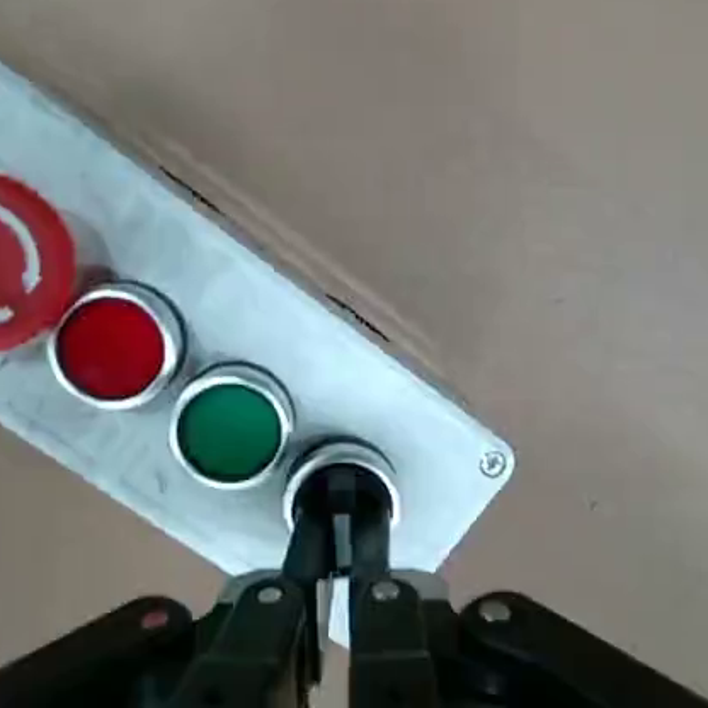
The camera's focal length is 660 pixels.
Before I do anything, I need to know how wide the green button is. (Unit: centimetres) Leave out the unit.
Answer:
2.4
